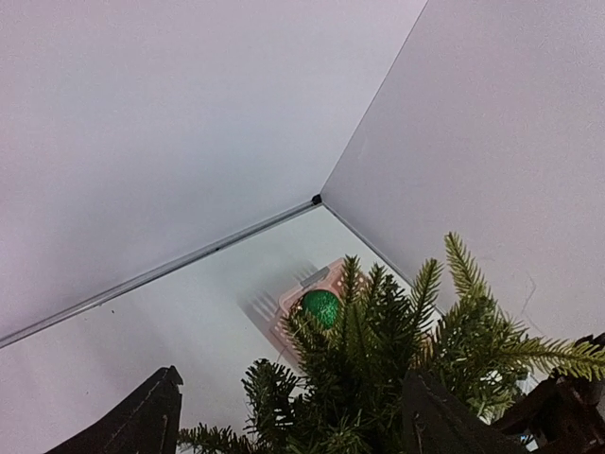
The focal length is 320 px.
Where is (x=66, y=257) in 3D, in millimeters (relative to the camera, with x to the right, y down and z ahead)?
(-313, 50, 366)

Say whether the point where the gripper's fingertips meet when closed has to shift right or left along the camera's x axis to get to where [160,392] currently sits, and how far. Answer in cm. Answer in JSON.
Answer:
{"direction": "left", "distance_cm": 3.8}

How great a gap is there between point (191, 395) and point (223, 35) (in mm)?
484

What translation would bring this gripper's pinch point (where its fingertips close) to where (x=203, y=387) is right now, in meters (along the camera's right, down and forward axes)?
(-0.134, 0.194, 0.331)

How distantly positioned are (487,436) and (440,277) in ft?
2.672

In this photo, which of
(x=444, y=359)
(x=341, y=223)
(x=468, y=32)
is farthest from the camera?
(x=341, y=223)

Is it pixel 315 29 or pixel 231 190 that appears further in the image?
pixel 231 190

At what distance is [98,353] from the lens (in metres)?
0.389

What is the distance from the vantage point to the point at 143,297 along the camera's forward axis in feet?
1.609

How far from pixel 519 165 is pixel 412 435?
27.92 inches

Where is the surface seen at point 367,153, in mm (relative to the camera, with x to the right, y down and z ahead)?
(190, -176, 807)

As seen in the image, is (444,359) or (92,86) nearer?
(444,359)

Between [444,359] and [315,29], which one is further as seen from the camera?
[315,29]

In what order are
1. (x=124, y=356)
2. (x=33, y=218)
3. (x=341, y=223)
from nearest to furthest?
(x=33, y=218)
(x=124, y=356)
(x=341, y=223)

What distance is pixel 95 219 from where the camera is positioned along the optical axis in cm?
37.2

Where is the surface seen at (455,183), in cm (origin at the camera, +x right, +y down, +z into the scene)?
(38.1, -9.1, 69.2)

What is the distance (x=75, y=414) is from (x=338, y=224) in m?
0.736

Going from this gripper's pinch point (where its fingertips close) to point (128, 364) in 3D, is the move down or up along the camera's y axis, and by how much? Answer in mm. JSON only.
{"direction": "down", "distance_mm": 157}

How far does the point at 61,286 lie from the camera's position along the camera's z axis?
1.270 feet

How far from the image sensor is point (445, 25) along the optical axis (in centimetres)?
57.2

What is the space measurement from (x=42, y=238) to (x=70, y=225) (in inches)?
1.67

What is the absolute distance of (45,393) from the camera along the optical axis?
30.6cm

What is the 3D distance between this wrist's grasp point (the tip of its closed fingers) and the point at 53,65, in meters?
0.310

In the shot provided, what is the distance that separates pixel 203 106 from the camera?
39.2cm

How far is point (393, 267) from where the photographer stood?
2.766 feet

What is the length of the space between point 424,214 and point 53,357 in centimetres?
82.3

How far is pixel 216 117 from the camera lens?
1.387 feet
